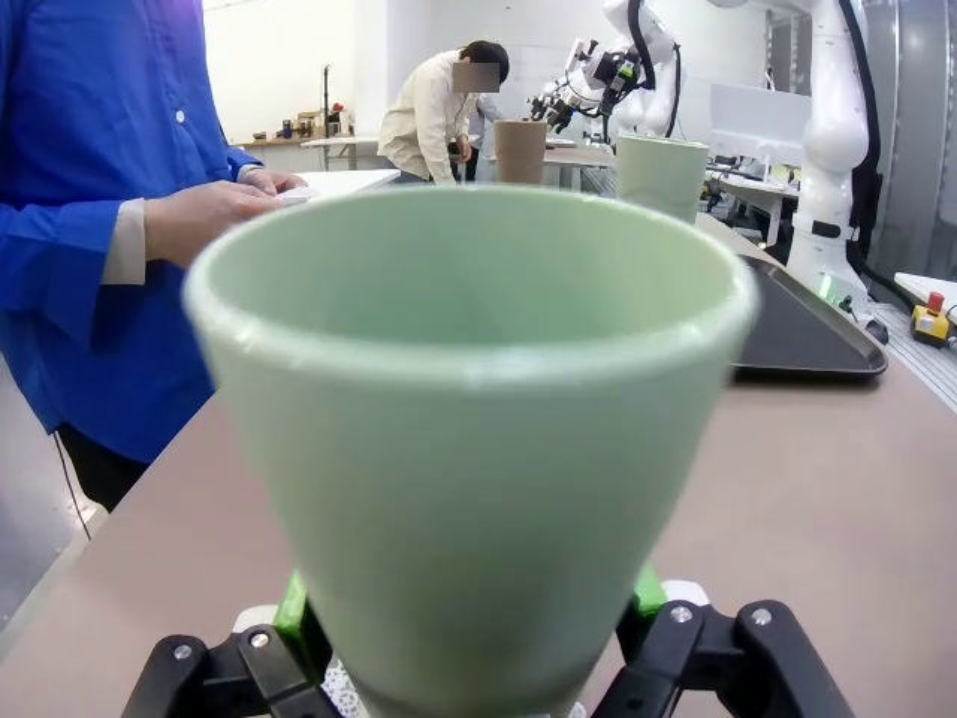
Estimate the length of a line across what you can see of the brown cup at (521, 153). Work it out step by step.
Physical size ≈ 7.5 cm
Opposite edges: (495, 153), (543, 153)
Size in pixels = 543 - 495 = 48 px
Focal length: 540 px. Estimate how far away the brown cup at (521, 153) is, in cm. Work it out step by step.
Depth = focal length × physical size / size in pixels = 540 × 7.5 / 48 = 84.4 cm
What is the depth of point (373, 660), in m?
0.080
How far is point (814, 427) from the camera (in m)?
0.310
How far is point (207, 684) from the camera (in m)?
0.080
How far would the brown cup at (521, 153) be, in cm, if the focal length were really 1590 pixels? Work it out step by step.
Depth = focal length × physical size / size in pixels = 1590 × 7.5 / 48 = 248.4 cm
